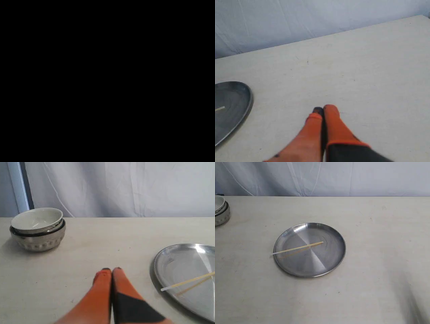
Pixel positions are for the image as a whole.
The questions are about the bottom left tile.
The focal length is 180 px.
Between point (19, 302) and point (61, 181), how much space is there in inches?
18.67

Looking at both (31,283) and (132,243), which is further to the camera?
(132,243)

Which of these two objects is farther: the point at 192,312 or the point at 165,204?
the point at 165,204

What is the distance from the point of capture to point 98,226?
0.627 m

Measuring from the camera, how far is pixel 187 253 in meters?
0.488

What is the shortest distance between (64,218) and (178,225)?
429mm

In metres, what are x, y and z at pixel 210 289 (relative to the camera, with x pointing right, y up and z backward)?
(0.218, -0.098, -0.382)

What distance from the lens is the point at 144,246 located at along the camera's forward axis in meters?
0.521

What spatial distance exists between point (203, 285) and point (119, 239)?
0.260m

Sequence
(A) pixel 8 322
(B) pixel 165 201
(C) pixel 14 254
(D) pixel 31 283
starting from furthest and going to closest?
(B) pixel 165 201, (C) pixel 14 254, (D) pixel 31 283, (A) pixel 8 322

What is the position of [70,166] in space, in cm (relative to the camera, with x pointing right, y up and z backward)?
(-13.6, 28.0, -64.4)

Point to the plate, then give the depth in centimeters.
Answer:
(175, 263), 45.3 centimeters

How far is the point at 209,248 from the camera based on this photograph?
49.8cm

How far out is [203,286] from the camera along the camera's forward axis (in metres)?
0.391

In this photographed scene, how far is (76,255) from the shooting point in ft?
1.549

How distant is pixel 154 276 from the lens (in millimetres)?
413

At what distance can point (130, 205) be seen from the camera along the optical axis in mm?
723

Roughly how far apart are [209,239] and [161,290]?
31.7 centimetres
